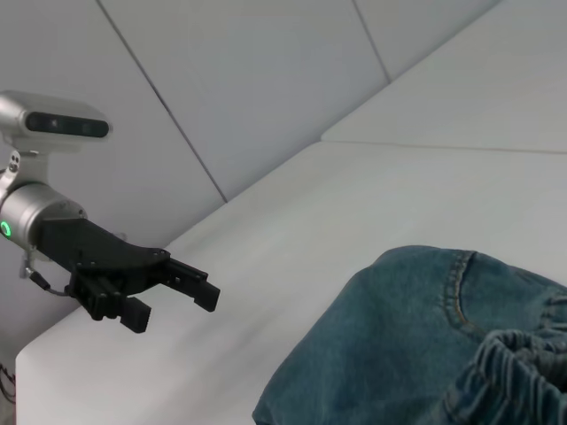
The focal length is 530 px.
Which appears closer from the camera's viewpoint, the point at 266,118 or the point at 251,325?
the point at 251,325

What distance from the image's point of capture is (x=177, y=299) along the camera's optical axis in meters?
0.690

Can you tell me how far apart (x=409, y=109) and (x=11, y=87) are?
58.5cm

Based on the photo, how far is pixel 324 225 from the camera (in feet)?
2.184

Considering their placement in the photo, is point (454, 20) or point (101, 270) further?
point (454, 20)

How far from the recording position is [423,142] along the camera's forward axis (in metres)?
0.727

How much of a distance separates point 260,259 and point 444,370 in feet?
1.124

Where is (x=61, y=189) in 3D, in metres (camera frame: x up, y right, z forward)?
(0.036, -0.339, 0.804)

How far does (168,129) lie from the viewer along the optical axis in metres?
0.859

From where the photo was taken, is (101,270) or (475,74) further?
(475,74)

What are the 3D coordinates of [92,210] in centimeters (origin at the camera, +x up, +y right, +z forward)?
(0.5, -30.4, 83.3)

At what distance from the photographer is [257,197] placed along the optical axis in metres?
0.871

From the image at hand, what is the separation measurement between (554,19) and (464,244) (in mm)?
550

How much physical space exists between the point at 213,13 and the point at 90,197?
1.125 feet

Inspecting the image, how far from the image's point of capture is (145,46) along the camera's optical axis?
813 mm

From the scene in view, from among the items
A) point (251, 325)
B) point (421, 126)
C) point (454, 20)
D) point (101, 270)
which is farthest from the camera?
point (454, 20)

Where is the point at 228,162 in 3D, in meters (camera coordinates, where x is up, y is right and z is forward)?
(0.088, -0.105, 0.918)

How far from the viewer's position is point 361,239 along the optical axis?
1.941 ft

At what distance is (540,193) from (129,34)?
608 mm

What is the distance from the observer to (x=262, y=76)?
0.909 metres

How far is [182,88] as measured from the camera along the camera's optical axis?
854 mm

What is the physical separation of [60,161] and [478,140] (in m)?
0.583

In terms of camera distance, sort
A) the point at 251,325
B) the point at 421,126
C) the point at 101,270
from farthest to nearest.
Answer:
the point at 421,126, the point at 251,325, the point at 101,270
